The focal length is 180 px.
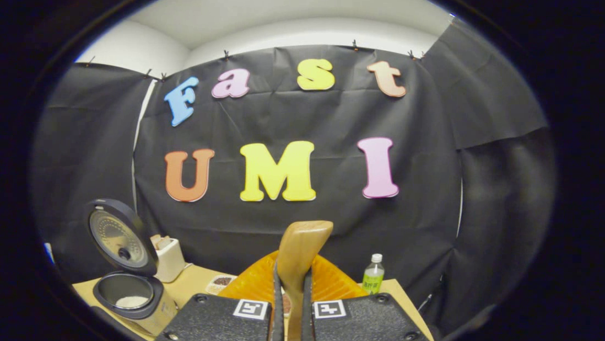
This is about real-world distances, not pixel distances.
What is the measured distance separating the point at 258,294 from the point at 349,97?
95.8 centimetres

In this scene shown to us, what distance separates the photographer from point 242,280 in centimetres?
8.1

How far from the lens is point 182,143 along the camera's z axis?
2.754ft

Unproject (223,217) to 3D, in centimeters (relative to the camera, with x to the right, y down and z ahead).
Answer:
(-39.1, 26.0, 79.6)

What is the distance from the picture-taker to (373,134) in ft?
2.619

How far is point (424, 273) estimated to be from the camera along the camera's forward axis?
2.094ft

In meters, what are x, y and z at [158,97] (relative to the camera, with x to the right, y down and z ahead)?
(-1.013, -0.632, 0.850)

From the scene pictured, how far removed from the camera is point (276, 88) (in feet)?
2.801

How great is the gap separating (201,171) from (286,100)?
0.610m

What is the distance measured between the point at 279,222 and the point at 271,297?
2.535 ft

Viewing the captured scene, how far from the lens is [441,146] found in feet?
2.324

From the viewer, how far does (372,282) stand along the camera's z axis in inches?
15.96

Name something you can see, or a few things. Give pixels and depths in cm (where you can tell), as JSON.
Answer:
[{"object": "open rice cooker", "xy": [130, 298]}, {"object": "green bottle", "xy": [373, 274], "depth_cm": 41.6}, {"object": "wooden spoon", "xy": [300, 243], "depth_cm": 9.7}, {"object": "white holder", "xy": [169, 257], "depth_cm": 49.2}]

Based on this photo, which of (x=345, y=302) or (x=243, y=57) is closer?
(x=345, y=302)

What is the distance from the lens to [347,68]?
85.2 centimetres

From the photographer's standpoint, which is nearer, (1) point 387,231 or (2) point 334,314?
(2) point 334,314

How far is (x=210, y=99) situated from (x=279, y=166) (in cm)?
62.5

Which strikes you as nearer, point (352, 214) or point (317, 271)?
point (317, 271)
